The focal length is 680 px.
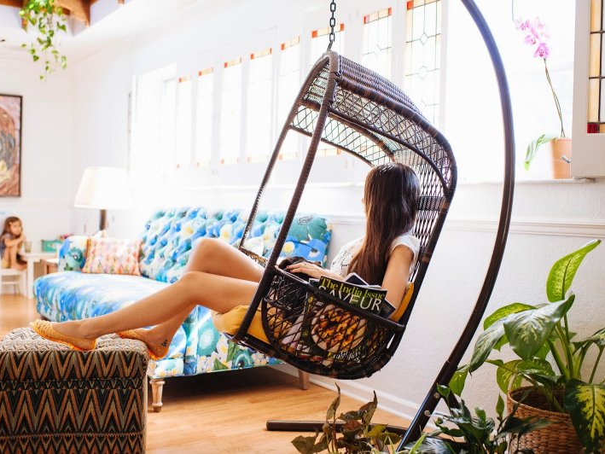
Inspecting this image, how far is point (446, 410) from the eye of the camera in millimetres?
2977

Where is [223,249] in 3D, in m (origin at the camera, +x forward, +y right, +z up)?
(2.73, -0.32, -0.09)

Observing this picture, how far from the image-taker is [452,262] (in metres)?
3.00

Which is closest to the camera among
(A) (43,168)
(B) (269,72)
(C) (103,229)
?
(B) (269,72)

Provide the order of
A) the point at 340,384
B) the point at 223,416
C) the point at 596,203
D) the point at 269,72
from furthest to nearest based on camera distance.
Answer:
the point at 269,72
the point at 340,384
the point at 223,416
the point at 596,203

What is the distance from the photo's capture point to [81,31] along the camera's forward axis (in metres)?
5.94

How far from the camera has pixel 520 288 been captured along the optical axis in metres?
2.69

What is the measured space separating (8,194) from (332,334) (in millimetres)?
5950

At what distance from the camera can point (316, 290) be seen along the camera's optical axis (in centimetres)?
204

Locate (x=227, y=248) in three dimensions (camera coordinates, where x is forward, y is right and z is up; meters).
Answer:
(2.74, -0.30, -0.09)

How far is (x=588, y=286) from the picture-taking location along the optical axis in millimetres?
2464

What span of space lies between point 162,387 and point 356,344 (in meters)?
1.45

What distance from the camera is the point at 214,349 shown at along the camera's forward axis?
10.6 feet

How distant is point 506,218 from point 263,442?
1.30 meters

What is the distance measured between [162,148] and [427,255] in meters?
3.72

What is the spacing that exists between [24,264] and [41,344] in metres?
5.03

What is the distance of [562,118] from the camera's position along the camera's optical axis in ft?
9.58

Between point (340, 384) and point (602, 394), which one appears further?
point (340, 384)

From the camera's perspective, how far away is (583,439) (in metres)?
1.79

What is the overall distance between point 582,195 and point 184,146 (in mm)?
3449

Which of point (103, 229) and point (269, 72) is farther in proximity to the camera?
point (103, 229)

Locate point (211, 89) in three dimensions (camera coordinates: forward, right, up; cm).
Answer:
(490, -66, 99)

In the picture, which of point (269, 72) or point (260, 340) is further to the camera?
point (269, 72)
